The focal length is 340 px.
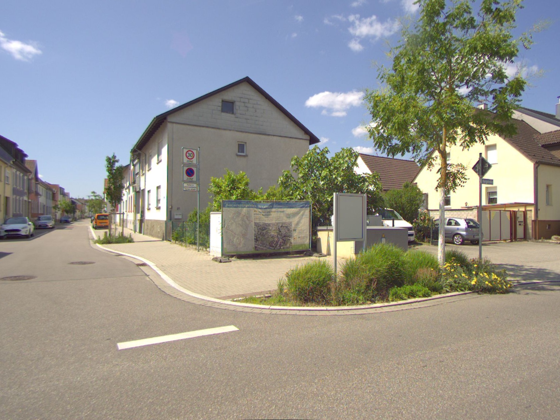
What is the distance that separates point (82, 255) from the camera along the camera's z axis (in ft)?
43.1

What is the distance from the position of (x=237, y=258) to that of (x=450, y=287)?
659 cm

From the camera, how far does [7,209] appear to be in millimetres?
38968

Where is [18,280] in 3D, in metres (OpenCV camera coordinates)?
(-6.05, 1.57, 7.96)

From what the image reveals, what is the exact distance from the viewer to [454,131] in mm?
9675

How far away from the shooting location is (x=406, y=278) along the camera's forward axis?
7.79 metres

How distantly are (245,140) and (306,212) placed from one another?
11.9 meters

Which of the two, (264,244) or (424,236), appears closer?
(264,244)

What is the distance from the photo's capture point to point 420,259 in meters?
7.84

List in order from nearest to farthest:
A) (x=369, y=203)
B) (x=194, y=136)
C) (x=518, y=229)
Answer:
(x=369, y=203) < (x=194, y=136) < (x=518, y=229)

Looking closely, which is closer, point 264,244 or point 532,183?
point 264,244

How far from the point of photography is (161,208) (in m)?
21.5

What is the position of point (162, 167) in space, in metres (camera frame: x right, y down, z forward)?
(-7.36, -2.55, 21.58)

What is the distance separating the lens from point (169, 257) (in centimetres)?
1232

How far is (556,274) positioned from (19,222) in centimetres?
3007

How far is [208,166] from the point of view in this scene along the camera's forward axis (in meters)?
22.1

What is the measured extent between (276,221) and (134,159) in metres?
24.9

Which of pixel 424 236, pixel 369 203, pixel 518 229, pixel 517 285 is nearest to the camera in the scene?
pixel 517 285

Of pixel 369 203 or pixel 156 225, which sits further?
pixel 156 225

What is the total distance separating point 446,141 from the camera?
9.12 metres

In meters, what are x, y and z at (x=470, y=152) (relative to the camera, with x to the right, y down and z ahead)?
(14.75, -4.32, 26.71)

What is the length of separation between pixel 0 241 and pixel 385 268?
22207 millimetres

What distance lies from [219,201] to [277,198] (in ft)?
13.0
